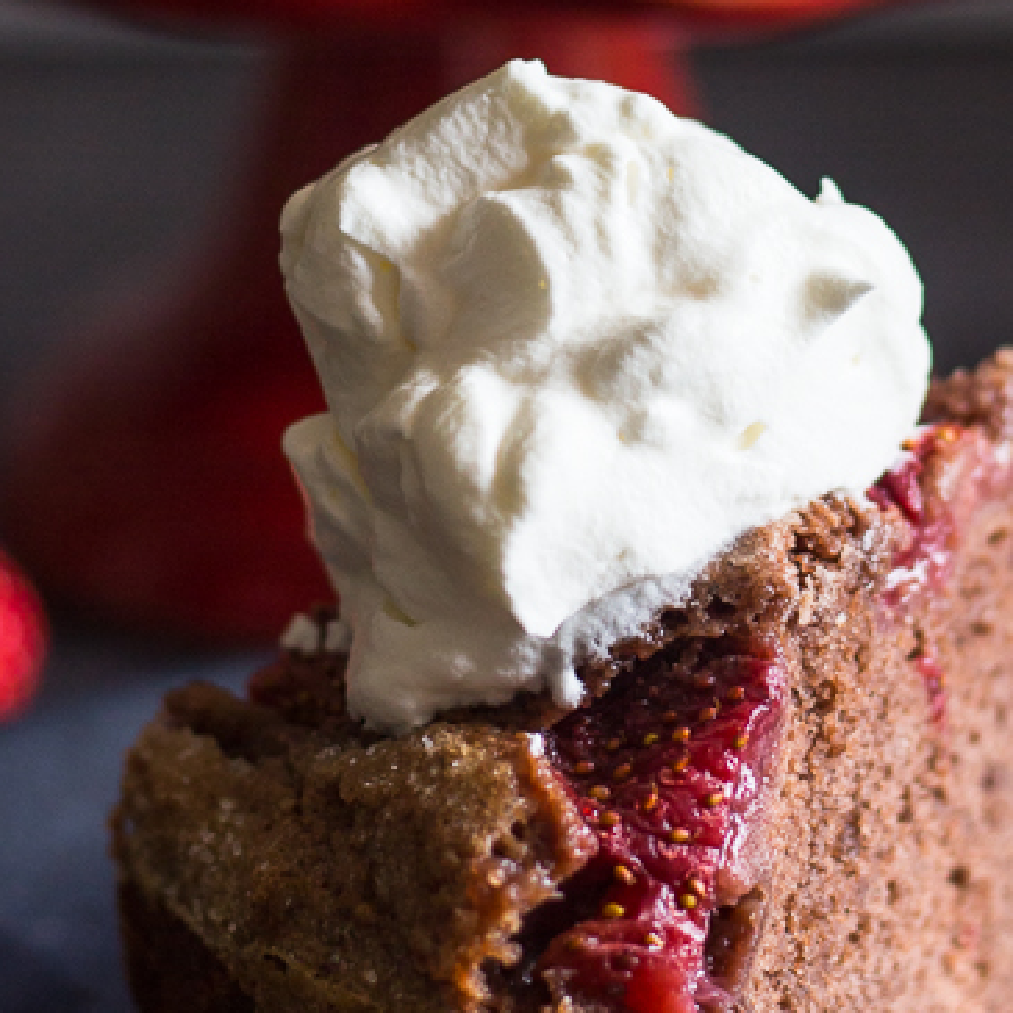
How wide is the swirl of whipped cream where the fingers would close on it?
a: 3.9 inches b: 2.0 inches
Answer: b
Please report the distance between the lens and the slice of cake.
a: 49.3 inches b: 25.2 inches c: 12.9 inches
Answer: c
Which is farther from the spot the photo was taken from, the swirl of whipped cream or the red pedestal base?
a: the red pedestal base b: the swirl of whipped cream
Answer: a
